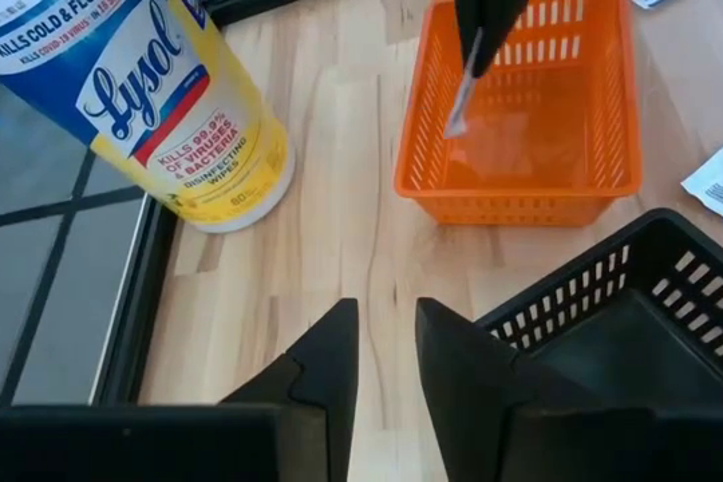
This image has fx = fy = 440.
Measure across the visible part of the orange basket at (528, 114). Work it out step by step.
Real size: about 11.4 cm
Edges: (406, 113), (637, 113)
Size in the image = 637 - 406 = 231 px
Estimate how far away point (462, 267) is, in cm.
26.1
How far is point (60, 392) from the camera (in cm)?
146.2
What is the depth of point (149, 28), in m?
0.208
